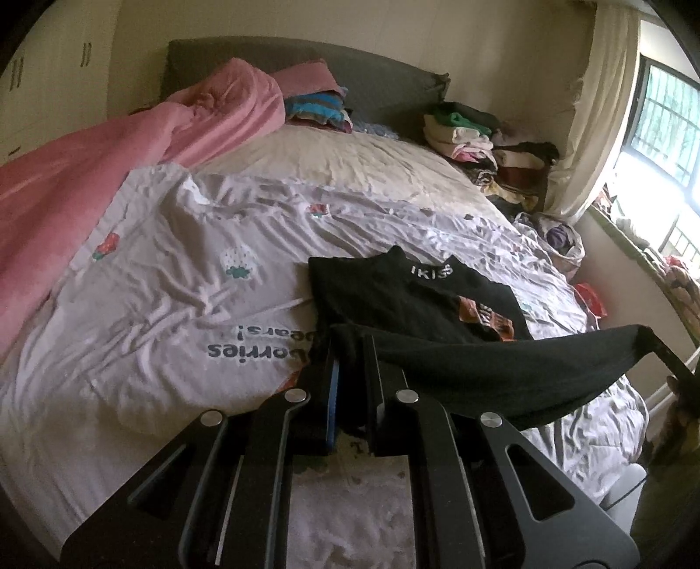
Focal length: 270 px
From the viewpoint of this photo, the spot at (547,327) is 45 centimeters away.
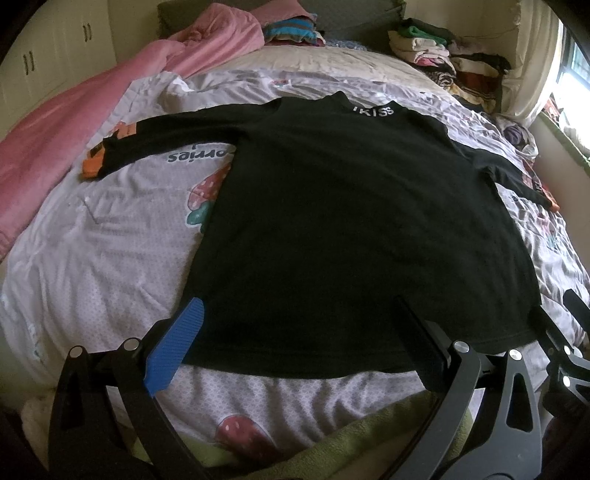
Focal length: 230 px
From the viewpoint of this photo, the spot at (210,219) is 21 centimeters away.
